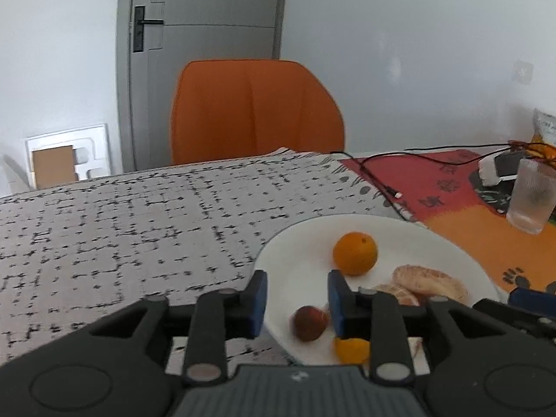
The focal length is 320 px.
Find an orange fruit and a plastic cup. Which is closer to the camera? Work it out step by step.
Orange fruit: at (356, 249), depth ≈ 28.2 cm
Plastic cup: at (540, 184), depth ≈ 38.5 cm
Comparison: 28.2 < 38.5
Closer: orange fruit
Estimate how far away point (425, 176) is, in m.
0.580
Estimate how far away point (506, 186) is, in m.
0.564
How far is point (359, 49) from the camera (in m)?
1.139
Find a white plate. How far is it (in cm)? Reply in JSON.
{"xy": [296, 260], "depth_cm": 28.1}
